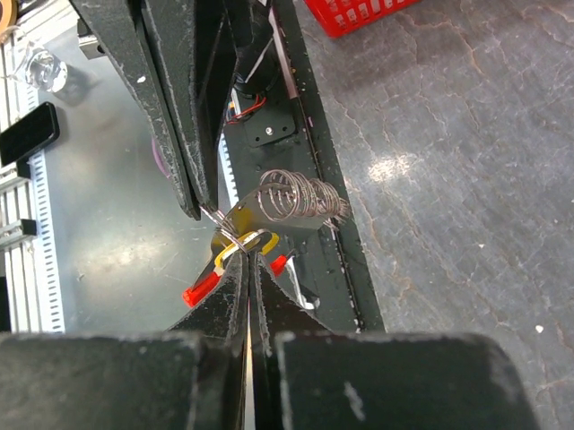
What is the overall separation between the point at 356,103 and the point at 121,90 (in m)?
0.388

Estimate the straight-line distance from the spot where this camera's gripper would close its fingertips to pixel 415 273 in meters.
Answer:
0.354

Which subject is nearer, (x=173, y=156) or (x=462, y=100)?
(x=173, y=156)

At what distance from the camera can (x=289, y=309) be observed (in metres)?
0.091

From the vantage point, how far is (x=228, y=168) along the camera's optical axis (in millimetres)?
544

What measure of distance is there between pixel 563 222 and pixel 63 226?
69.9 centimetres

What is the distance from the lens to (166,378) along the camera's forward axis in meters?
0.031

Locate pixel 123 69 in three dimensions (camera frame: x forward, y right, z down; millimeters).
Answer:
(121, -53, -47)

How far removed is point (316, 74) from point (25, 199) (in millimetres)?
558

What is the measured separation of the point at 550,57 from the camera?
444mm

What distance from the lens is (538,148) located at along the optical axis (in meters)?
0.437

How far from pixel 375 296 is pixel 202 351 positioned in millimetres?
463

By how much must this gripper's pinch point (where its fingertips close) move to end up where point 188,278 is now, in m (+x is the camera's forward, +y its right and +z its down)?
(0.395, -0.126, 0.073)

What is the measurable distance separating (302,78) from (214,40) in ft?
1.375

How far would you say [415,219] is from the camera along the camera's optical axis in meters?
0.466

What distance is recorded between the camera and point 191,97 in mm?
127

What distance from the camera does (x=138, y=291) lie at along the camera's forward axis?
0.567 meters

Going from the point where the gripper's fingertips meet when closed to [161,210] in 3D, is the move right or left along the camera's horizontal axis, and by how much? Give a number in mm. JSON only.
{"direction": "left", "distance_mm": 174}

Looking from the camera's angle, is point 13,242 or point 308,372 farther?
point 13,242

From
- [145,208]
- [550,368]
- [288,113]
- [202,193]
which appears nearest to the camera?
[202,193]

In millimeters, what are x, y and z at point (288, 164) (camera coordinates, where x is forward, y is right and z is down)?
(517, 1, -67)

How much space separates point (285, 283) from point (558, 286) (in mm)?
291

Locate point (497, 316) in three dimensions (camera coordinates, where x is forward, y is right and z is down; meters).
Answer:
(0.430, 0.223, 0.109)

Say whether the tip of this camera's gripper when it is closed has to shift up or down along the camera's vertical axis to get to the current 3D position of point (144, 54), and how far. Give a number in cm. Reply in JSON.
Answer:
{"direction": "up", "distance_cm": 7.0}

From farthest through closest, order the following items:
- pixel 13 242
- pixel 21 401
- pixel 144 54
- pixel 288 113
pixel 13 242, pixel 288 113, pixel 144 54, pixel 21 401

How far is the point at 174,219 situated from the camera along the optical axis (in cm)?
56.2

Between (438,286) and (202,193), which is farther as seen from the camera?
(438,286)
